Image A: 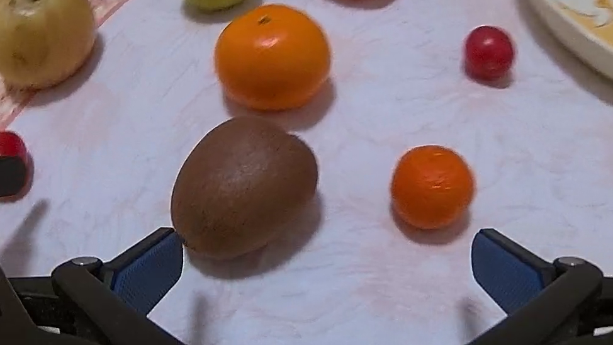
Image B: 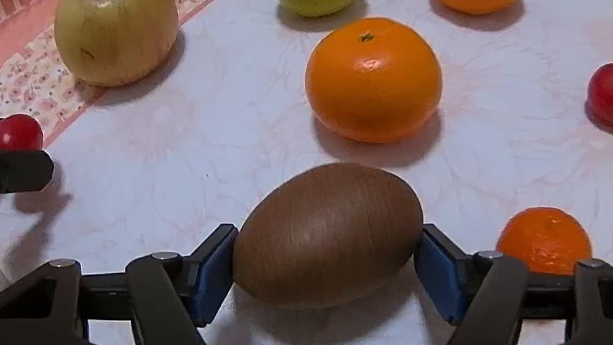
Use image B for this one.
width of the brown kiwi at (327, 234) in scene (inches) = 2.1
